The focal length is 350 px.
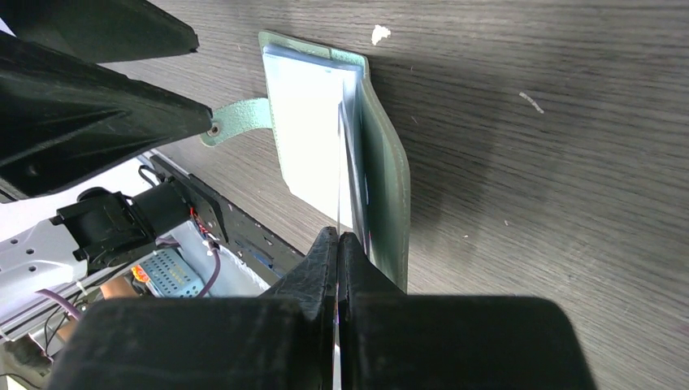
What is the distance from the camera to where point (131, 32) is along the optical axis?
0.570 ft

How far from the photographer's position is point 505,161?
0.13m

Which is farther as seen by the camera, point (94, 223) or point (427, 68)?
point (94, 223)

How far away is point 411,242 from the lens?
0.19 m

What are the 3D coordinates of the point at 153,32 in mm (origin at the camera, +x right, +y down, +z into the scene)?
(-98, -83, 178)

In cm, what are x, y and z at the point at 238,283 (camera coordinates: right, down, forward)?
(-16.9, 13.7, 54.8)

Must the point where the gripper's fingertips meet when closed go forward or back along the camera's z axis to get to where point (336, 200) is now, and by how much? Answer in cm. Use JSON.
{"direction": "forward", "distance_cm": 5.6}

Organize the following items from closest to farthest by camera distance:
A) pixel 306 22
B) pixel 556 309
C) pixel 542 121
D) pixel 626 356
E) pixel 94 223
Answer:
pixel 556 309 < pixel 542 121 < pixel 626 356 < pixel 306 22 < pixel 94 223

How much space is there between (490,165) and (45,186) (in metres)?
0.18

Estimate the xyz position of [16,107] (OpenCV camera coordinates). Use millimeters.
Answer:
(-118, -32, 124)

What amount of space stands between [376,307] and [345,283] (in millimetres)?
55

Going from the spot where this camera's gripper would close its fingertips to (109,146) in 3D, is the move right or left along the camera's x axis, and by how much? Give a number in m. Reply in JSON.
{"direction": "left", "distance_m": 0.102}

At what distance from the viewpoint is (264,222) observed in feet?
1.13

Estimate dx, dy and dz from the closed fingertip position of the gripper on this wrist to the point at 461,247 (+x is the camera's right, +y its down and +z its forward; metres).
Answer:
(0.059, 0.008, 0.019)

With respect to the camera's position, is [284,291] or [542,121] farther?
[542,121]

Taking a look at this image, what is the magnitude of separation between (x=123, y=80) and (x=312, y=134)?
8.9 centimetres

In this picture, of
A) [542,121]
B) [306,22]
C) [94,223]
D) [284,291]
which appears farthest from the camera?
[94,223]

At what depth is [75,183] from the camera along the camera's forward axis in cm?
15.0

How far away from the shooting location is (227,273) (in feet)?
1.86

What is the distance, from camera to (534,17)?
3.99 inches

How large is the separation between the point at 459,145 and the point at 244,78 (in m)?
0.16

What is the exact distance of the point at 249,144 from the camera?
283mm

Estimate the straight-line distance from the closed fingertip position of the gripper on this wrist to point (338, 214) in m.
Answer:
0.06

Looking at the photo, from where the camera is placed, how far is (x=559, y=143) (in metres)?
0.11

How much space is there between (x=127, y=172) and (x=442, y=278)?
589 millimetres

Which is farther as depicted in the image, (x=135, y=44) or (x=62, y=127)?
(x=135, y=44)

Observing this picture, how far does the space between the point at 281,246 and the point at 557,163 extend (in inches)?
10.74
